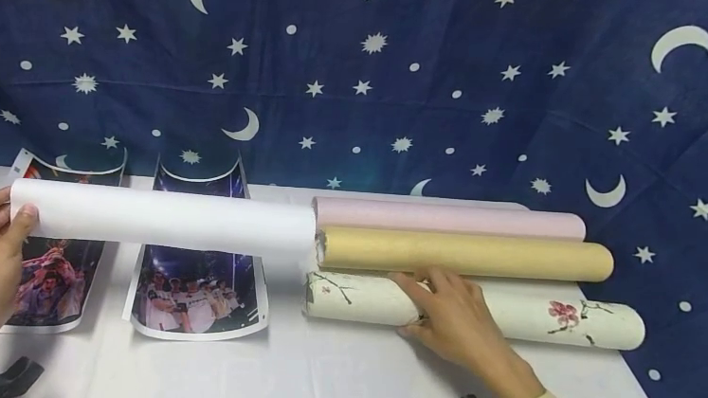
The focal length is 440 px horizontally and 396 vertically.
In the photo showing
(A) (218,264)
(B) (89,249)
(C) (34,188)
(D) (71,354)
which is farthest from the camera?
(A) (218,264)

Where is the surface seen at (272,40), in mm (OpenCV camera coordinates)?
(-111, -247, 604)

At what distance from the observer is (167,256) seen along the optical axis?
1.947 feet

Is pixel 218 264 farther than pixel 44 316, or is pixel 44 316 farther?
pixel 218 264

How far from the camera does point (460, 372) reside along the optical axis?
58.7 centimetres

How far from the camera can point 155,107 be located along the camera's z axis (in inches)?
24.84

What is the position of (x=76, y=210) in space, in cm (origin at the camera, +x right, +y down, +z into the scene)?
(-29.9, 1.5, 43.3)

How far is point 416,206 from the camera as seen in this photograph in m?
0.725

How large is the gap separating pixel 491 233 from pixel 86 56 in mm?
646

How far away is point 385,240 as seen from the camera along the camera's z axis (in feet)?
2.160

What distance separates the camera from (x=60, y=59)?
531mm

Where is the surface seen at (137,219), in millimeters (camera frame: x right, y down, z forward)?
(-256, 29, 491)

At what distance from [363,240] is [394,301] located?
104mm

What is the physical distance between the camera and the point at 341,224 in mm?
662

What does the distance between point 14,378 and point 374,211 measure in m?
0.504

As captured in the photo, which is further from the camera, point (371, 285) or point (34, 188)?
point (371, 285)

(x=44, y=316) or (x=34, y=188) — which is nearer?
(x=34, y=188)

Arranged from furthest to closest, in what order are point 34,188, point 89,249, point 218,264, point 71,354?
point 218,264 > point 89,249 > point 71,354 > point 34,188

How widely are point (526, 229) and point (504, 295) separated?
0.441 ft

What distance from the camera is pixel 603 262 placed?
29.23 inches

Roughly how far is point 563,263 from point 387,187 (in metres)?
0.291

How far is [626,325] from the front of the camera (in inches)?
26.30

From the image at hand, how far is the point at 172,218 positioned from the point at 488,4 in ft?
1.712
